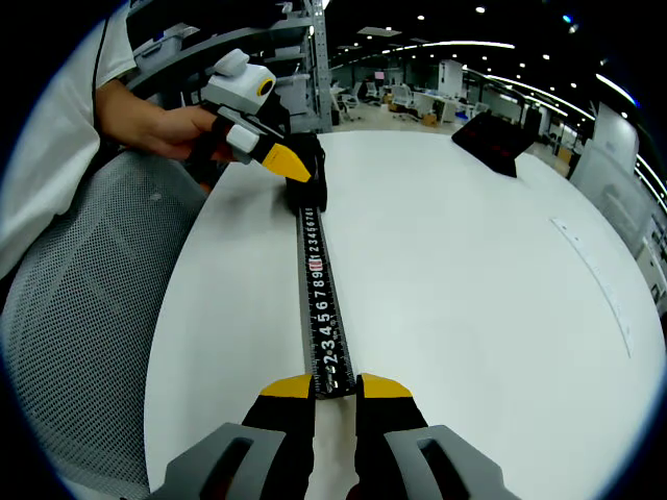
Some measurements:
Does the tape measure located at (329, 356) surpass 4 centimeters in width?
No
